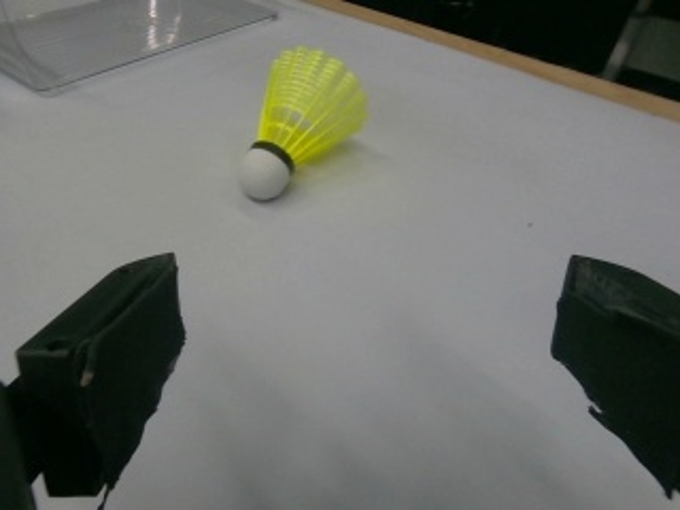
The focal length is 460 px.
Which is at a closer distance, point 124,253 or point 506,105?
point 124,253

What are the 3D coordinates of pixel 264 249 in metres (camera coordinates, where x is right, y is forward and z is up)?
(-0.036, 0.221, 0.003)

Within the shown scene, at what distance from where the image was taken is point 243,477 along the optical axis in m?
0.146

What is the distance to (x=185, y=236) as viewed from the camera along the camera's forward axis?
223 mm

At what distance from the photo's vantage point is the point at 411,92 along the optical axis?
357 millimetres

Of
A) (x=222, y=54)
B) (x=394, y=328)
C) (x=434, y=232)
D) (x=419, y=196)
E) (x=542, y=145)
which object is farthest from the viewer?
(x=222, y=54)

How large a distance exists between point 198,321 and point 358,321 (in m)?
0.066

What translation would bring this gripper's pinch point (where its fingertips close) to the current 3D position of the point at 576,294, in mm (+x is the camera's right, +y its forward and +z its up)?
(39, -28, -1)

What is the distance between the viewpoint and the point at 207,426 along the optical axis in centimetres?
15.7

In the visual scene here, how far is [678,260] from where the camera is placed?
0.779 ft

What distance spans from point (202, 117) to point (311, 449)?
0.234 m

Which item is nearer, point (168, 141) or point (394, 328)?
point (394, 328)

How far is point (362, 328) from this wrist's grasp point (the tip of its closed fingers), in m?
0.083

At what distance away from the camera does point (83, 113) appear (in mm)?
300

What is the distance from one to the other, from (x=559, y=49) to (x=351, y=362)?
1.926 meters

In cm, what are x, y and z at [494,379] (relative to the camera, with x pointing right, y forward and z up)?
(5.9, 17.9, -4.8)

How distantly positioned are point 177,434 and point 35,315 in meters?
0.083

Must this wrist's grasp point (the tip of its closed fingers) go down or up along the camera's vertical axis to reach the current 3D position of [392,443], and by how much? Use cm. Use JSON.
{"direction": "down", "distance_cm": 5.8}

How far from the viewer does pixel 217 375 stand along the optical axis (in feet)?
0.562

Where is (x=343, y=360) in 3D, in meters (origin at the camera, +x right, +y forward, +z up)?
(0.001, 0.180, -0.041)

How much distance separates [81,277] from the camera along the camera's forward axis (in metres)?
0.199

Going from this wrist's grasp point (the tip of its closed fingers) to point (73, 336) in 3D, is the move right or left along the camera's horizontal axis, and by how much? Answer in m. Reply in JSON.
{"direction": "left", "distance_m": 0.037}

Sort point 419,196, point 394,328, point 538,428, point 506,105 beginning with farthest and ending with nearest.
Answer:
point 506,105, point 419,196, point 394,328, point 538,428

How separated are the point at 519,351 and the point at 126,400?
164mm

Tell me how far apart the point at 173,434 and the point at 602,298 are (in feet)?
0.446

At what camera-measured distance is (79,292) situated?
0.193 m

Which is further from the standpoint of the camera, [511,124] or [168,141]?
[511,124]
